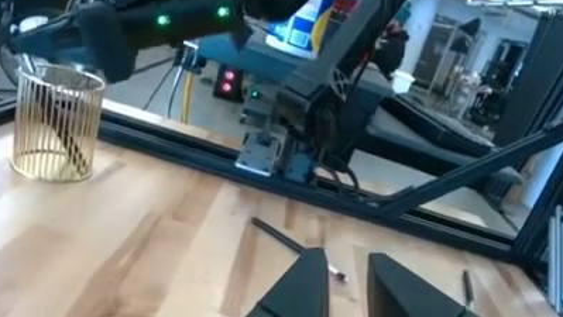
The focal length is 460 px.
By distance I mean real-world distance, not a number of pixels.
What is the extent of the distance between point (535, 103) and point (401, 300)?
13.188 ft

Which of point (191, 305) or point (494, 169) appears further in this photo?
point (494, 169)

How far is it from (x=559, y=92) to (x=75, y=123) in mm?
3787

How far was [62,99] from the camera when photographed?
0.474m

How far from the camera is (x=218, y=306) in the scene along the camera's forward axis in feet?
1.216

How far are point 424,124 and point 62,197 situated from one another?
2.510 ft

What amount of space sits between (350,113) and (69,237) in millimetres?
597

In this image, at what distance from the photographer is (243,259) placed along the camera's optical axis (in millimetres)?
448

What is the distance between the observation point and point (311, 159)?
621 millimetres

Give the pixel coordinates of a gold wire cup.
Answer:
[57, 124]

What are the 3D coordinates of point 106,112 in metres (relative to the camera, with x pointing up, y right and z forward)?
(0.065, -0.249, 0.677)

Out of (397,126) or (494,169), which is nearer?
(494,169)

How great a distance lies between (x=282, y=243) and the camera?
1.648 ft

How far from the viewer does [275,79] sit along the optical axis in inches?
35.82

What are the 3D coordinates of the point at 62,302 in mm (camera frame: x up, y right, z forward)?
(-103, -155, 328)

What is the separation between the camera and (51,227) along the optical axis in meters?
0.409

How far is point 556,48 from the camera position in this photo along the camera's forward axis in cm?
348.8

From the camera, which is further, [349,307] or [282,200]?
[282,200]
